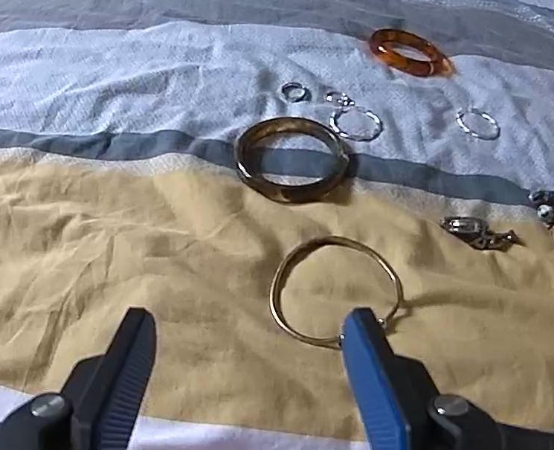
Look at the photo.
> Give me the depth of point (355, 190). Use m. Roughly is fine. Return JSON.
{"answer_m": 0.29}
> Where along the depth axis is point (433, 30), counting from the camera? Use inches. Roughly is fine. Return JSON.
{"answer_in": 18}
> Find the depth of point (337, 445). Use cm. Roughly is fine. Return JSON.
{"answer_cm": 19}
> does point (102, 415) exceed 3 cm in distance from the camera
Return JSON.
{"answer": true}
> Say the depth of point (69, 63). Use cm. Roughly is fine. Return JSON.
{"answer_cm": 39}
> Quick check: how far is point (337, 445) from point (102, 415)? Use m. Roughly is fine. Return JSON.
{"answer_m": 0.15}
